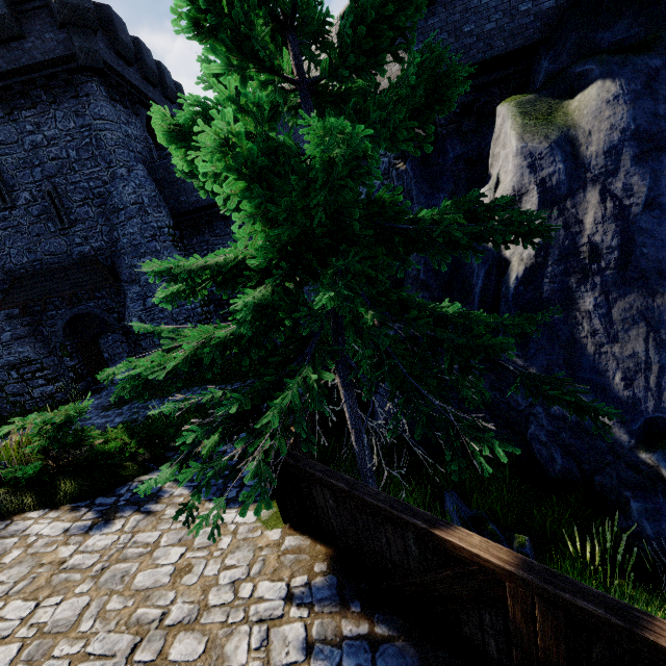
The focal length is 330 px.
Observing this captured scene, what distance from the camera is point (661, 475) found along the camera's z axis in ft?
16.0

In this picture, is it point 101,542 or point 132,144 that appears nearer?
point 101,542

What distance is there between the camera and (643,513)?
5047 millimetres

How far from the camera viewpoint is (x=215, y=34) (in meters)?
3.59

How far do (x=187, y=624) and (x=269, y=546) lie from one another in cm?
115

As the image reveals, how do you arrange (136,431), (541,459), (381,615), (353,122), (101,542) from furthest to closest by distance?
(136,431) → (541,459) → (101,542) → (353,122) → (381,615)

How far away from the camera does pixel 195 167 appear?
12.3ft

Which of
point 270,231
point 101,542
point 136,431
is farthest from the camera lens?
point 136,431

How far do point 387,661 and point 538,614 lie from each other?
5.20 feet

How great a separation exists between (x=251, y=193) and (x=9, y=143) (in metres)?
19.8

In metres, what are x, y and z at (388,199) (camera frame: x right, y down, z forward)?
(0.79, -1.90, 4.74)

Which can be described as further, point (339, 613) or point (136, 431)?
point (136, 431)

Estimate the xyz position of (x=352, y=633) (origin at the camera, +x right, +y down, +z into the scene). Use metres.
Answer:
(0.19, 2.98, 3.31)

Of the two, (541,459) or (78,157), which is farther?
(78,157)

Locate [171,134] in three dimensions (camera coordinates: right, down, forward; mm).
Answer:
(-1635, -2003, 3365)

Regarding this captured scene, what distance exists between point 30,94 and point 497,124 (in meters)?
19.2

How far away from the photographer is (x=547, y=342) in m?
5.76

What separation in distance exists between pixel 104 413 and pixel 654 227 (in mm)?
18066

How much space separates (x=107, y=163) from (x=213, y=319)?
8536 mm

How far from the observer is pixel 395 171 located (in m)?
9.59

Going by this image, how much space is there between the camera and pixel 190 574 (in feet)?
13.2

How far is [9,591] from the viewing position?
12.9 feet

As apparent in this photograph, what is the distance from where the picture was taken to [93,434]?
6.64 meters
